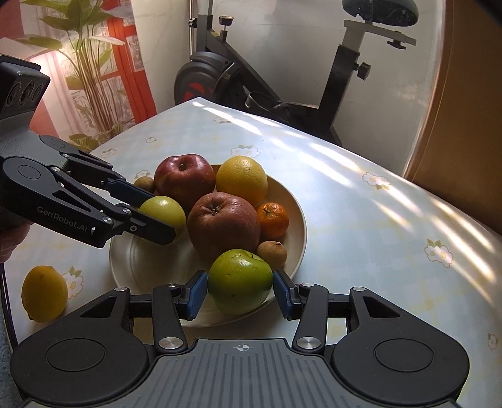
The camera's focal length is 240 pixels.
Moving straight at a fixed speed, which of the mandarin at x=272, y=219 or the darker green apple would take the camera more seconds to touch?
The mandarin.
Which direction should the mandarin at x=272, y=219 be pushed, away from the camera or toward the camera, so it ends up the same distance from the lens as the darker green apple?
Toward the camera.
